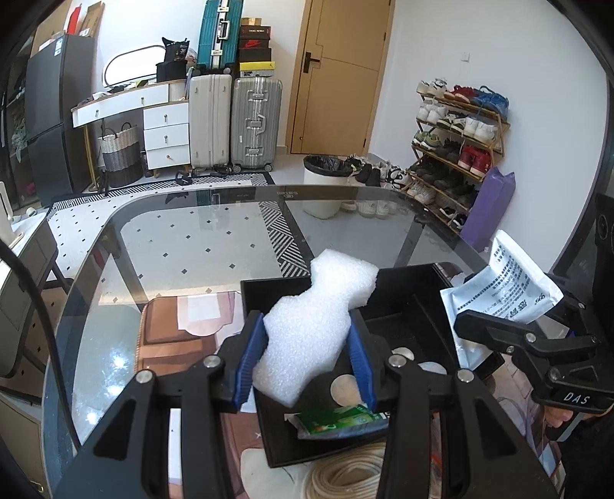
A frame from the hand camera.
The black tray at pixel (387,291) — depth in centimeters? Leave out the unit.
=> 20.0
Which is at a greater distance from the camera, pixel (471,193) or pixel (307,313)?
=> pixel (471,193)
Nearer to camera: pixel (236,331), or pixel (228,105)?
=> pixel (236,331)
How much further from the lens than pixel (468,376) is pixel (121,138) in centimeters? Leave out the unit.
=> 109.5
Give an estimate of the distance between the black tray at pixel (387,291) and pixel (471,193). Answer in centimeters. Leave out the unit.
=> 151.2
